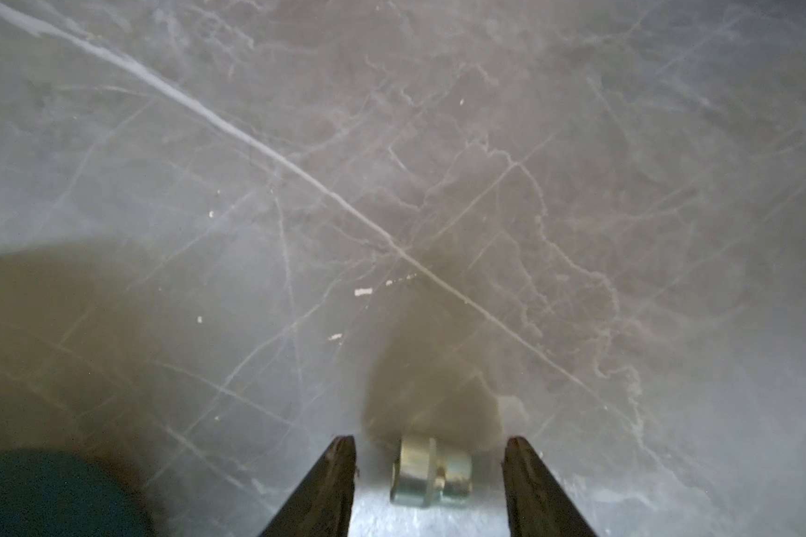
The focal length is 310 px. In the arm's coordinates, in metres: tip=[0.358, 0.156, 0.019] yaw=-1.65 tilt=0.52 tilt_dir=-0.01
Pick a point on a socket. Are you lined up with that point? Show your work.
Socket: pixel (430, 473)
Spot straight below the gripper: (422, 435)
Error right in the picture ≈ 0.002 m
Error up in the picture ≈ -0.011 m
Picture right, in the arm's axes = (cos(yaw), sin(yaw)) = (cos(-1.65), sin(-1.65)) = (-0.079, -0.997)
Picture up, in the arm's axes = (-sin(yaw), cos(yaw)) = (0.997, -0.079)
Move = error right · picture right + error up · picture up = 0.002 · (-0.079, -0.997) + (-0.011) · (0.997, -0.079) = (-0.011, -0.001) m
Goal = tip + move = (0.358, 0.156) + (-0.011, -0.001) = (0.347, 0.155) m
Distance to move = √((-0.011)² + (-0.001)²) = 0.011 m
Lined up (within 0.02 m)? 0.011 < 0.02, so yes
